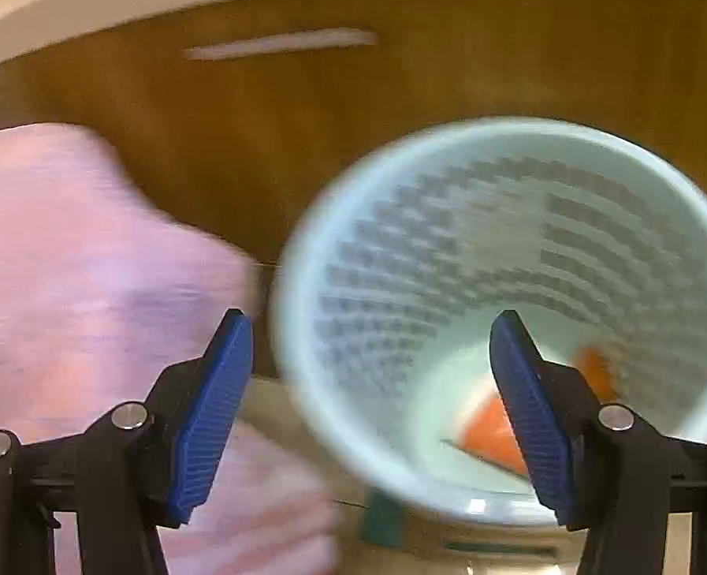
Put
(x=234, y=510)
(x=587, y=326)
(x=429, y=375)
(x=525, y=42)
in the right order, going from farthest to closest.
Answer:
(x=429, y=375) → (x=587, y=326) → (x=525, y=42) → (x=234, y=510)

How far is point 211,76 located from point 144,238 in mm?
168

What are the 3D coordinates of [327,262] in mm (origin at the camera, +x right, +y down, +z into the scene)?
(-16, -15, 292)

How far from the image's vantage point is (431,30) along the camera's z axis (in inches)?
11.40

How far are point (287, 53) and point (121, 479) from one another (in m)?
0.34

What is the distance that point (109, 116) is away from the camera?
1.435 ft

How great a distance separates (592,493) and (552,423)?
0.053 ft

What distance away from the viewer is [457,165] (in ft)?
1.10

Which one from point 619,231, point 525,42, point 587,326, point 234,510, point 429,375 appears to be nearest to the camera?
point 234,510

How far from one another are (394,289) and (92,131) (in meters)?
0.38

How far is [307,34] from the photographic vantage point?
30.5 cm

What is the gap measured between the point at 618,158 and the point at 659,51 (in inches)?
3.22

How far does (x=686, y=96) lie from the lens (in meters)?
0.27

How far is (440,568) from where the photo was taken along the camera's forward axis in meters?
0.68

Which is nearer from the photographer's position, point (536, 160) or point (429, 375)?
point (536, 160)

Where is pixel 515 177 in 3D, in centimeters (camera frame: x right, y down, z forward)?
(12.1, -8.0, 34.1)

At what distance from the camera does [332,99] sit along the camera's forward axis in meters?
0.36

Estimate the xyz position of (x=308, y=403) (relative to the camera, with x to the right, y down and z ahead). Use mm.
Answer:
(-22, 57, 230)

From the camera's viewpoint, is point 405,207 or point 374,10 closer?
point 374,10

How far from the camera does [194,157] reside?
1.504ft

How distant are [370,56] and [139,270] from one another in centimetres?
21.6

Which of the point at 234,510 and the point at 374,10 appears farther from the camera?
the point at 374,10

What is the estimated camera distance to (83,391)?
0.649ft
